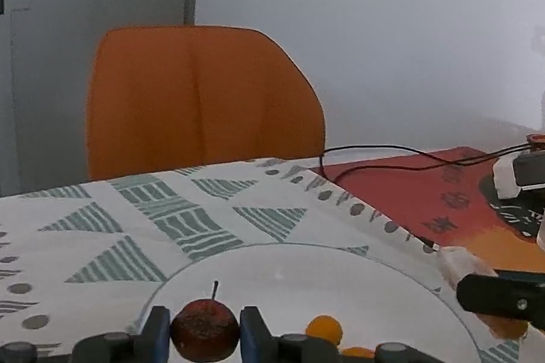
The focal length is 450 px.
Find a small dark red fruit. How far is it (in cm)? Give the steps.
Location: (202, 338)
Edges: (190, 302), (219, 361)
Size in the image = √((219 - 190)² + (361 - 302)²) = 66 px
Physical size ≈ 2.0 cm
Distance = focal length × physical size / size in the image = 450 × 2.0 / 66 = 13.6 cm
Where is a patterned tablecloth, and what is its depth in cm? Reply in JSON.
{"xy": [0, 254], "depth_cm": 35.6}
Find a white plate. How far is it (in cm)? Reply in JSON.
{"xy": [394, 285], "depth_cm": 30.3}
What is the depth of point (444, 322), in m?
0.27
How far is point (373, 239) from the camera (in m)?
0.42
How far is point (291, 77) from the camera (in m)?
0.84
